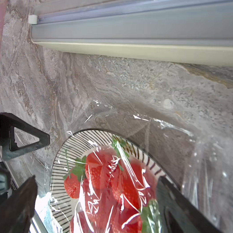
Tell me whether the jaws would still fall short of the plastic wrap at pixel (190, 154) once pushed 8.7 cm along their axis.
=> no
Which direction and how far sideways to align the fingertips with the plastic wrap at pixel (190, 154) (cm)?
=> right by 9.2 cm
